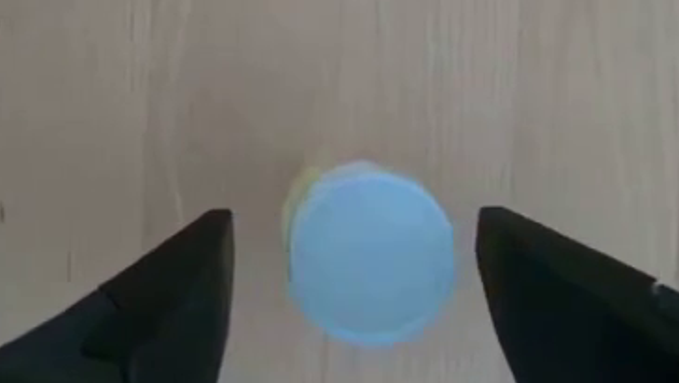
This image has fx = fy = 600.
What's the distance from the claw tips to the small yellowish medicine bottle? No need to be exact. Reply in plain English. I estimate 0.02 m.
